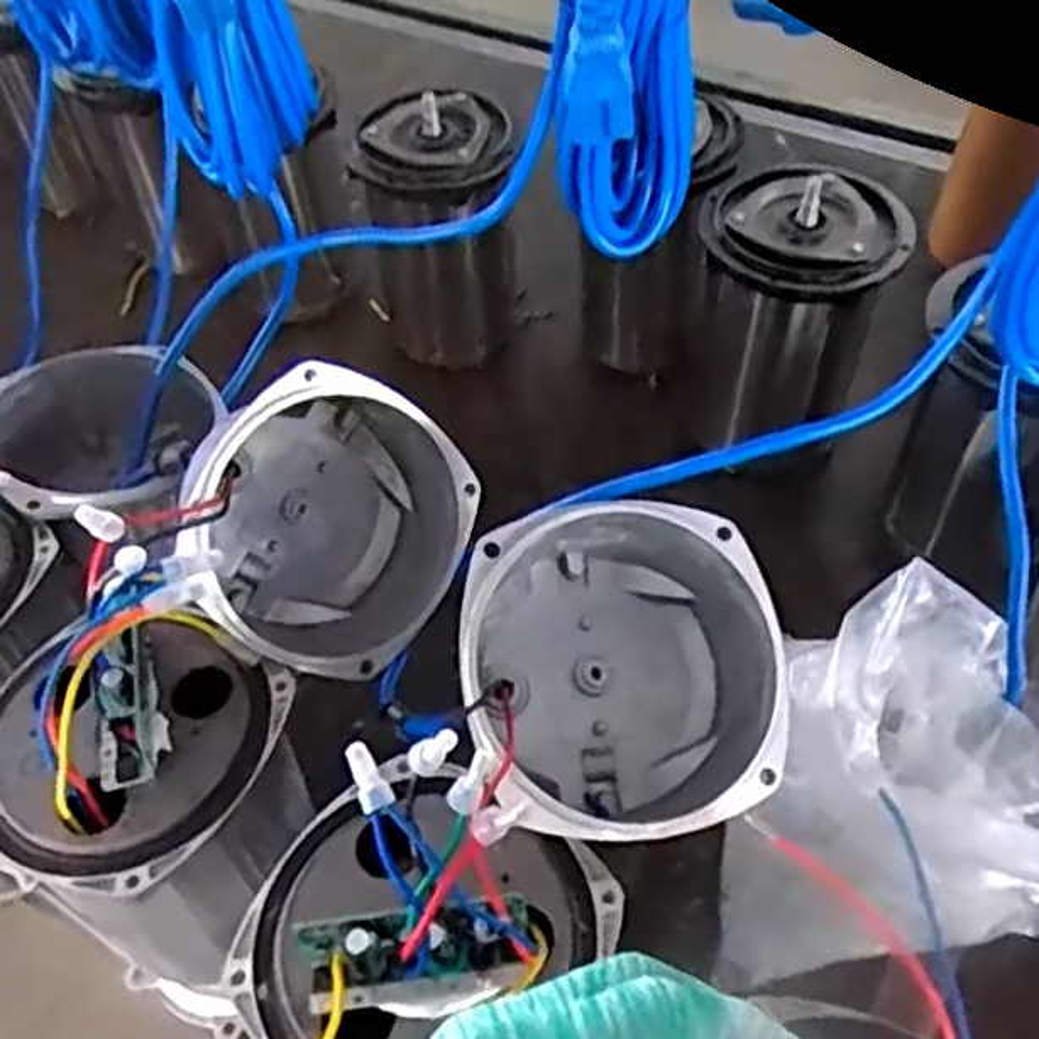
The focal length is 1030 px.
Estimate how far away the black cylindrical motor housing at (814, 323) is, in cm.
77.2
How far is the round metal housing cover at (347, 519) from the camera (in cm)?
50.6
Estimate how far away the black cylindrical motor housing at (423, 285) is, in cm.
86.4
